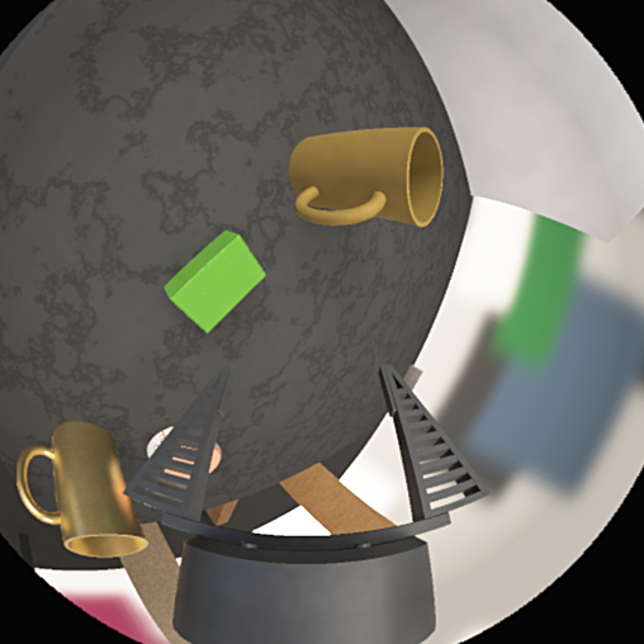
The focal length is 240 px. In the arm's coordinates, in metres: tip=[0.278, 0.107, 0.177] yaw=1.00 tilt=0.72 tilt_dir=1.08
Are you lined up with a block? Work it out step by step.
Block: pixel (214, 280)
Spot straight below the gripper: (225, 301)
Gap right in the picture ≈ -0.014 m
Gap up in the picture ≈ 0.034 m
Picture right, in the arm's axes = (cos(yaw), sin(yaw)) = (cos(1.00), sin(1.00)) = (0.540, 0.841)
Picture up, in the arm's axes = (-sin(yaw), cos(yaw)) = (-0.841, 0.540)
Move = gap right × picture right + gap up × picture up = -0.014 × (0.540, 0.841) + 0.034 × (-0.841, 0.540) = (-0.036, 0.007) m
Goal = tip + move = (0.278, 0.107) + (-0.036, 0.007) = (0.242, 0.114) m
Length of the move = √((-0.036)² + 0.007²) = 0.037 m
Lined up (within 0.02 m)? 0.037 ≥ 0.02, so no
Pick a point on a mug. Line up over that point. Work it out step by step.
Mug: pixel (368, 174)
Spot straight below the gripper: (225, 301)
Gap right in the picture ≈ 0.077 m
Gap up in the picture ≈ 0.104 m
Picture right, in the arm's axes = (cos(yaw), sin(yaw)) = (cos(1.00), sin(1.00)) = (0.540, 0.841)
Picture up, in the arm's axes = (-sin(yaw), cos(yaw)) = (-0.841, 0.540)
Move = gap right × picture right + gap up × picture up = 0.077 × (0.540, 0.841) + 0.104 × (-0.841, 0.540) = (-0.046, 0.121) m
Goal = tip + move = (0.278, 0.107) + (-0.046, 0.121) = (0.232, 0.228) m
Length of the move = √((-0.046)² + 0.121²) = 0.129 m
Lined up to begin with (within 0.02 m)? 0.129 ≥ 0.02, so no
